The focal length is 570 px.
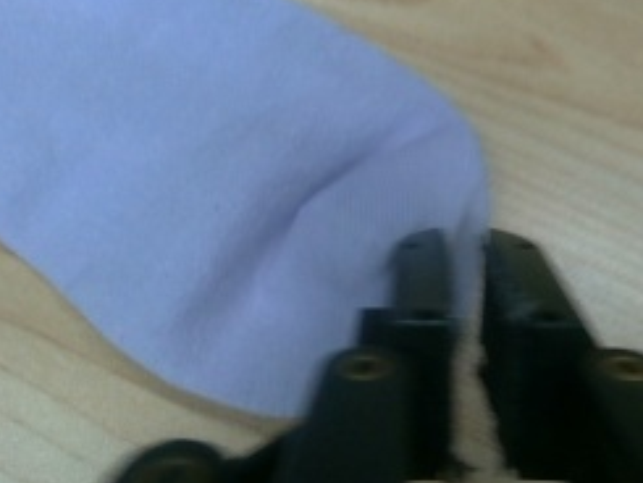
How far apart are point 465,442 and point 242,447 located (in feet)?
0.139

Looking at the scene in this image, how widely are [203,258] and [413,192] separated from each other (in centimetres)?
3.9

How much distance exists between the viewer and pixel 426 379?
74mm

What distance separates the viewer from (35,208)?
0.130 m

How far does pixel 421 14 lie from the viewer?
0.142m

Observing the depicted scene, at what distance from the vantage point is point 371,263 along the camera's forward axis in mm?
101

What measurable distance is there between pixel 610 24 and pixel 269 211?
4.14 inches

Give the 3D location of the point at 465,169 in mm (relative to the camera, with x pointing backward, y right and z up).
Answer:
(-109, 28, 14)

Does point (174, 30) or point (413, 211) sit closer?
point (413, 211)

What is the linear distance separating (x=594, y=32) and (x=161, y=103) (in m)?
0.108

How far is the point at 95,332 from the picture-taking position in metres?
0.124

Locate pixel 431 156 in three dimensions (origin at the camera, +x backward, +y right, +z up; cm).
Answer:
(-10.9, 2.1, 1.6)

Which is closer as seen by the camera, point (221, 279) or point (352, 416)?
point (352, 416)

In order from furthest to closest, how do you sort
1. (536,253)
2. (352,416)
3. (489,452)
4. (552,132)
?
(552,132) > (489,452) > (536,253) > (352,416)

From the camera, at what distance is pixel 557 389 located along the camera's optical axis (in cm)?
7.1

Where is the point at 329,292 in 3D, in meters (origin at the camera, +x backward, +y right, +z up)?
(-0.101, 0.002, -0.009)

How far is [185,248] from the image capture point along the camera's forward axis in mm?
105

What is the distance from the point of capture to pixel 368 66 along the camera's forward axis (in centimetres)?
12.3

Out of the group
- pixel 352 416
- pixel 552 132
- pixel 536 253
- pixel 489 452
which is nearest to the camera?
pixel 352 416

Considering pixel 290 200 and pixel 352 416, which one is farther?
pixel 290 200

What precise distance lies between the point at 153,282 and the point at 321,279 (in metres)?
0.038

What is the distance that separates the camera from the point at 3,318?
12.5cm

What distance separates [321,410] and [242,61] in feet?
0.278
